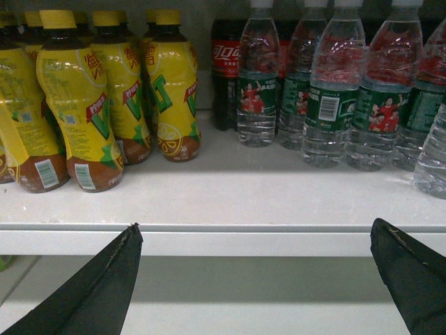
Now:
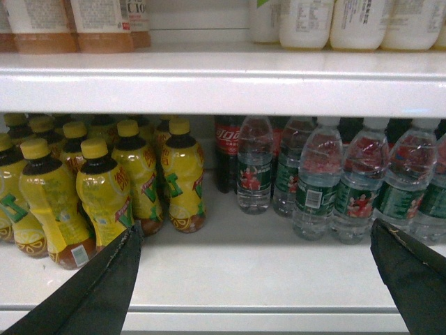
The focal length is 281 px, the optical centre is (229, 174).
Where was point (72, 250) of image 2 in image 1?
[36, 164]
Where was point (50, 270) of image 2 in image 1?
[12, 195]
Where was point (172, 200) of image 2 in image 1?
[160, 117]
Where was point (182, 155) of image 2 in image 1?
[172, 52]
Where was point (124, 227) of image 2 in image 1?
[99, 134]
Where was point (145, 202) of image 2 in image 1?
[128, 118]
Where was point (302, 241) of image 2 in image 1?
[313, 168]
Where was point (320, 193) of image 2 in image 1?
[337, 100]
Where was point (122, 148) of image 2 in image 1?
[98, 42]
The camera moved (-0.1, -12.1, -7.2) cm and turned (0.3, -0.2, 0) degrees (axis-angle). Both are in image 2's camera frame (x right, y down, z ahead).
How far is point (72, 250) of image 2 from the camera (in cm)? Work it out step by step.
Match in image 1: (36, 164)
Lens distortion: small
Corrected for the turn = (36, 164) rotated by (-0.3, 0.2, 0) degrees = (37, 165)
Disparity in y = 165 - 250 = -85 px
Pixels from centre = 165 - 174 = -9 px
Depth = (focal length * move down - pixels from centre * move ahead) / disparity = (281 * (-12.1) - (-9) * (-7.2)) / (-85) = (-3400.1 - 64.8) / (-85) = -3464.9 / (-85) = 40.8 cm
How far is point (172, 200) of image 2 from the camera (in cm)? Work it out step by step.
Match in image 1: (160, 117)
Lens distortion: small
Corrected for the turn = (160, 117) rotated by (-0.3, 0.2, 0) degrees = (161, 119)
Disparity in y = 119 - 200 = -81 px
Pixels from centre = 119 - 174 = -55 px
Depth = (focal length * move down - pixels from centre * move ahead) / disparity = (281 * (-12.1) - (-55) * (-7.2)) / (-81) = (-3400.1 - 396) / (-81) = -3796.1 / (-81) = 46.9 cm
